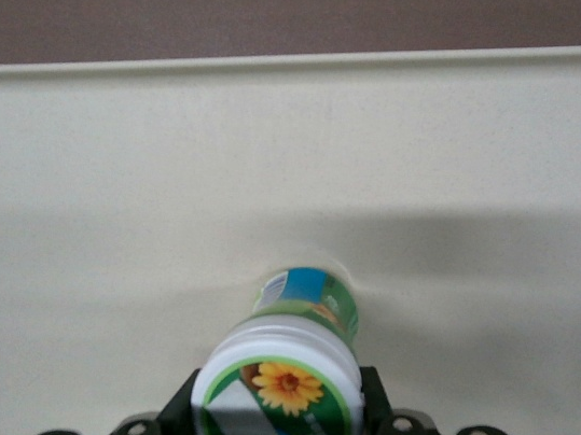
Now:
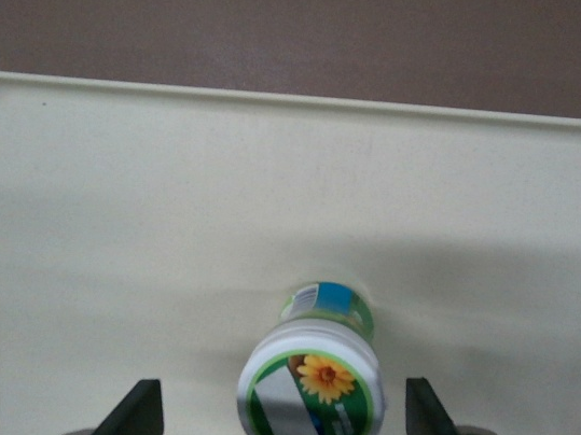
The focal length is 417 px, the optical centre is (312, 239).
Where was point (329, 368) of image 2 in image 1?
[289, 375]
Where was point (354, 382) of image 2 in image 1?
[321, 387]
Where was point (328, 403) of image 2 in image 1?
[295, 415]
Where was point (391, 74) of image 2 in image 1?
[345, 21]
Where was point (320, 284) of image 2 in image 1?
[290, 271]
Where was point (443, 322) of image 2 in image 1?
[434, 298]
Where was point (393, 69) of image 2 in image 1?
[346, 15]
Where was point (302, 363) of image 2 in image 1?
[257, 373]
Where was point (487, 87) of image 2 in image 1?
[456, 24]
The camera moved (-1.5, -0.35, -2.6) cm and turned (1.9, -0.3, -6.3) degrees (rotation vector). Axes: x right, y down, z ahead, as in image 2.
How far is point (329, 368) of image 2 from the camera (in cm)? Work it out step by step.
In image 1: (289, 375)
Lens distortion: small
Without the rotation = (289, 375) rotated by (-1.9, 0.3, 6.3) degrees = (275, 387)
Shift in x = 275 - 329 = -54 px
Pixels from centre = 275 - 312 = -37 px
Depth = (focal length × move right - pixels from centre × move ahead) / shift = (417 × (-1.5) - (-37) × (-2.6)) / (-54) = (-625.5 - 96.2) / (-54) = -721.7 / (-54) = 13.4 cm
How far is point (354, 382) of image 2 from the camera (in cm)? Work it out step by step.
In image 1: (321, 387)
Lens distortion: small
Without the rotation = (321, 387) rotated by (-1.9, 0.3, 6.3) degrees = (306, 403)
Shift in x = 306 - 354 = -48 px
Pixels from centre = 306 - 312 = -6 px
Depth = (focal length × move right - pixels from centre × move ahead) / shift = (417 × (-1.5) - (-6) × (-2.6)) / (-48) = (-625.5 - 15.6) / (-48) = -641.1 / (-48) = 13.4 cm
